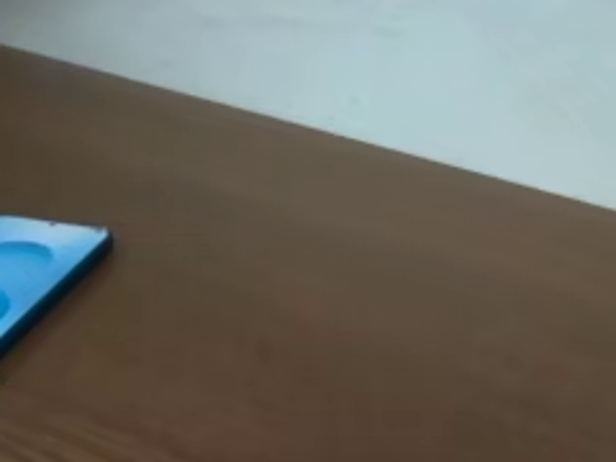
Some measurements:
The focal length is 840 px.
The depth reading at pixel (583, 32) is 0.58 meters.
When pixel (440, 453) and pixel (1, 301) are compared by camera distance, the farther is pixel (1, 301).
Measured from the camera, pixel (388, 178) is 0.64 meters away.
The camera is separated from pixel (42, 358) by 0.43 meters.
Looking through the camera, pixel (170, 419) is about 0.39 meters away.
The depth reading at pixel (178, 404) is 0.39 meters.
